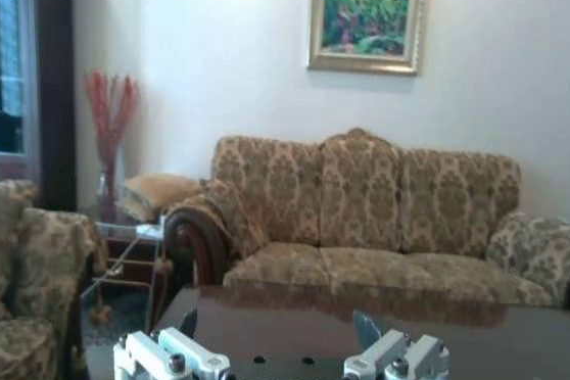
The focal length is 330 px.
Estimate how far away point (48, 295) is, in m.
1.154
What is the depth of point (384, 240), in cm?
220.0
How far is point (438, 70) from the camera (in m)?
2.452
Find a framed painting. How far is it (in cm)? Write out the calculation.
Position in the image: (368, 3)
Opposite edges: (312, 12), (422, 18)
Size in pixels = sqrt((422 - 312)^2 + (18 - 12)^2) = 110 px
Physical size: about 79.8 cm
Distance = focal length * physical size / size in pixels = 330 * 79.8 / 110 = 239.4 cm
